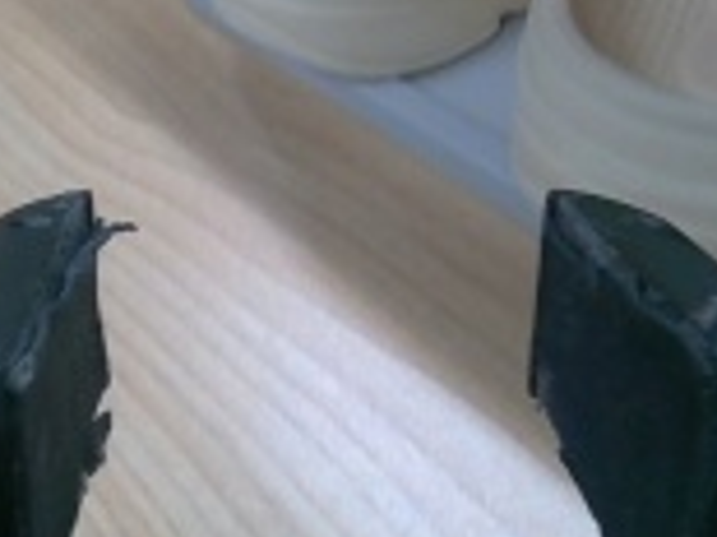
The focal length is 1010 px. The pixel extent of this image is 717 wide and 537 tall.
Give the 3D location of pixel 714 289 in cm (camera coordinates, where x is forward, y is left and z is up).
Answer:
(8.6, -2.9, -0.2)

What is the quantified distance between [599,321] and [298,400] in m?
0.14

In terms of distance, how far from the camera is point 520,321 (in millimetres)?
229

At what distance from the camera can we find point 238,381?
231mm

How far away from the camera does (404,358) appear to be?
22.8cm

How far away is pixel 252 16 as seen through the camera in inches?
9.97

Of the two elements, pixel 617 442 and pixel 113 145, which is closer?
pixel 617 442

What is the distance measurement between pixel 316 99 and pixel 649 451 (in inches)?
8.12

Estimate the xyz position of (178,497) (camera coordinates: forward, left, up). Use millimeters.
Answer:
(216, 39, -49)

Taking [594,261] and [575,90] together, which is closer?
[594,261]

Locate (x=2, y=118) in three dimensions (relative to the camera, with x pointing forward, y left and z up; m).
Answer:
(0.295, 0.109, 0.046)

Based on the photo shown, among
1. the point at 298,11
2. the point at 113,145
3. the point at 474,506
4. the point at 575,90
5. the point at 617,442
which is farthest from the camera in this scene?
the point at 113,145

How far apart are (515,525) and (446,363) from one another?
0.04 meters

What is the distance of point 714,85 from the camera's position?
8.07 inches

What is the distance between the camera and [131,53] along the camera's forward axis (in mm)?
303

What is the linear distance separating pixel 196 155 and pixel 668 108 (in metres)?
0.14

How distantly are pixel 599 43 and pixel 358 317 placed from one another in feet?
0.26

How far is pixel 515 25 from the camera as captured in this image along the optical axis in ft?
0.89

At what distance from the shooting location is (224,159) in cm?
27.1

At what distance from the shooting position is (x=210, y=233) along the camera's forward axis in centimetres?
25.7

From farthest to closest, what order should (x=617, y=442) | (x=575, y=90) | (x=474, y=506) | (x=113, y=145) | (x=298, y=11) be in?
(x=113, y=145), (x=298, y=11), (x=474, y=506), (x=575, y=90), (x=617, y=442)

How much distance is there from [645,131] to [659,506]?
0.347 feet

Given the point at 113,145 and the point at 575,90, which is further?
the point at 113,145
